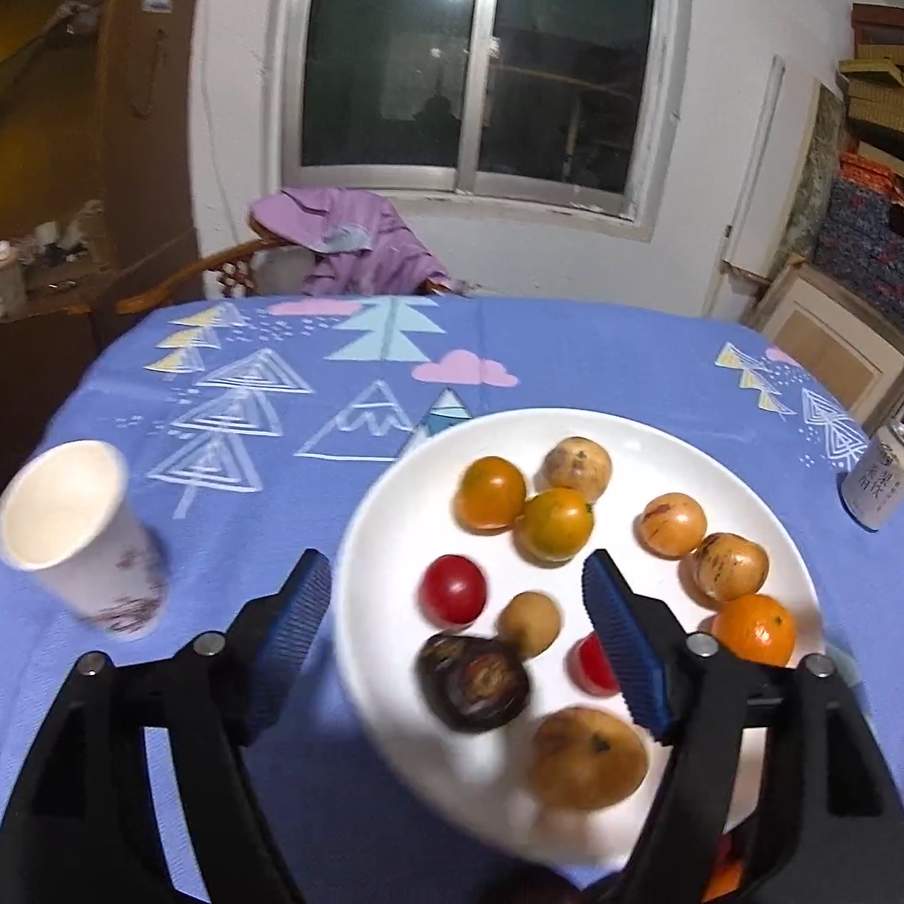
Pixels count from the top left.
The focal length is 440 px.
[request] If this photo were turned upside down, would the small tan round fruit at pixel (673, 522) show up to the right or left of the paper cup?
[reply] left
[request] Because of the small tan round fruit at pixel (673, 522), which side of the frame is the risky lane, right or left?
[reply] right
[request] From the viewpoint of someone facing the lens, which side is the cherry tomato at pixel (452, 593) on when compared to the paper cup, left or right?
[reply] left
